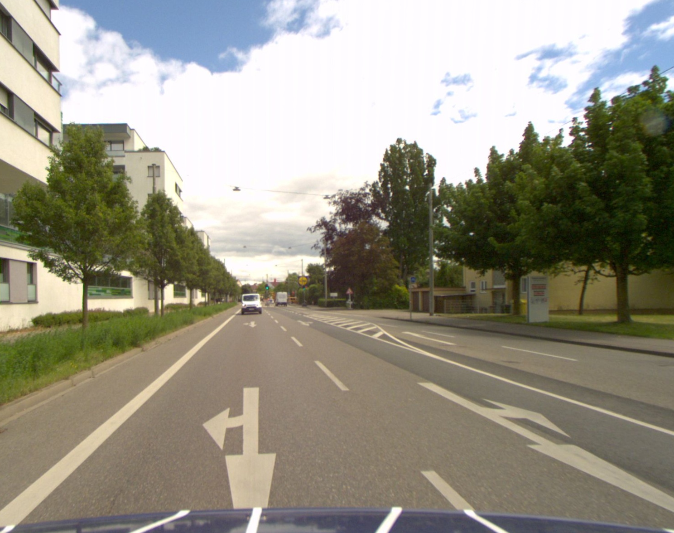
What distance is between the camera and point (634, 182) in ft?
58.3

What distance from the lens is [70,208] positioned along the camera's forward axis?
34.8 feet

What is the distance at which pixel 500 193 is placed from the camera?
26.4m

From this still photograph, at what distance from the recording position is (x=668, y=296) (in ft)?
120

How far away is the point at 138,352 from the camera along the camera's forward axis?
1129 cm

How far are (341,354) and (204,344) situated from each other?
220 inches

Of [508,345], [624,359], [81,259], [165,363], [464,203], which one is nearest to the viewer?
[165,363]

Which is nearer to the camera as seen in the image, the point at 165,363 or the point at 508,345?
the point at 165,363

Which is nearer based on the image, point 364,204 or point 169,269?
point 169,269

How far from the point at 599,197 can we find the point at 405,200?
54188mm

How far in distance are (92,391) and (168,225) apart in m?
16.9

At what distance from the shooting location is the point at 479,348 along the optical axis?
14.4 metres

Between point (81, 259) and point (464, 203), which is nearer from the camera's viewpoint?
point (81, 259)

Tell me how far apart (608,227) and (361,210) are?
2195 inches

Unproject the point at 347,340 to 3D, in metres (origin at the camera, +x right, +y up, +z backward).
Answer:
(0.24, -2.77, -15.58)

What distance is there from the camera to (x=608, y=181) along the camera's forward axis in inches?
768

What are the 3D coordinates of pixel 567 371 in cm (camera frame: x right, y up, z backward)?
(491, -237, -1010)

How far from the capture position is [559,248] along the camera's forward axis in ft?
64.2

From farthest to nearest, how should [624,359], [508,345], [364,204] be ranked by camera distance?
[364,204] > [508,345] > [624,359]

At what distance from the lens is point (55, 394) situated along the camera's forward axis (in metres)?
6.19

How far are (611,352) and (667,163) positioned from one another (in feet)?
27.2

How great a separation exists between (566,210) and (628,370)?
9.89m

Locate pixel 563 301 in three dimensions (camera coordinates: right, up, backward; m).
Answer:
(16.43, -2.80, -34.88)
